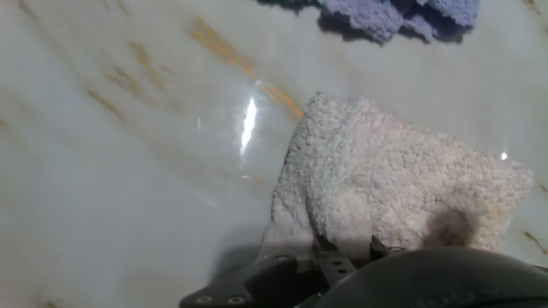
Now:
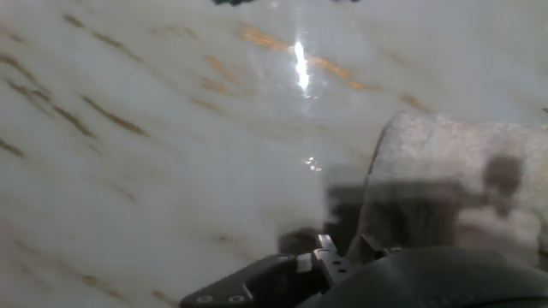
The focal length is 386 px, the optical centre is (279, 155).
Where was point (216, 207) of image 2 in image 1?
[65, 256]
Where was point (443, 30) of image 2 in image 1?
[433, 105]
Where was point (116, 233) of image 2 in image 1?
out of view
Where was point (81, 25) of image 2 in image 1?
out of view
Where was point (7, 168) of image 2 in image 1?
out of view
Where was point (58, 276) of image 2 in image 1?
out of view
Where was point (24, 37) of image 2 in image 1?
out of view
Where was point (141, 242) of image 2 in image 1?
out of view
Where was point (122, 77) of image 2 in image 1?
out of view
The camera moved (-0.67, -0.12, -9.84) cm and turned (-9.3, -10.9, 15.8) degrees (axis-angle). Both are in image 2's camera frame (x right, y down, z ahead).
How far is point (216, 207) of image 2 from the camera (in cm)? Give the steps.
In image 1: (65, 256)
Lens distortion: small
With the camera's turn undone = (65, 256) rotated by (9.3, 10.9, -15.8) degrees = (181, 226)
Parallax in x = 181 - 216 = -35 px
Pixels from centre = 181 - 279 = -98 px
Depth = (focal length * move right - pixels from centre * move ahead) / parallax = (386 * (-0.67) - (-98) * (-9.84)) / (-35) = (-258.62 - 964.32) / (-35) = -1222.94 / (-35) = 34.9 cm
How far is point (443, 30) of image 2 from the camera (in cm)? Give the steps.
In image 1: (433, 105)
Lens distortion: small
With the camera's turn undone = (433, 105) rotated by (9.3, 10.9, -15.8) degrees = (503, -27)
Parallax in x = 503 - 443 = 60 px
Pixels from centre = 503 - 279 = 224 px
Depth = (focal length * move right - pixels from centre * move ahead) / parallax = (386 * (-0.67) - 224 * (-9.84)) / 60 = (-258.62 - (-2204.16)) / 60 = 1945.54 / 60 = 32.4 cm
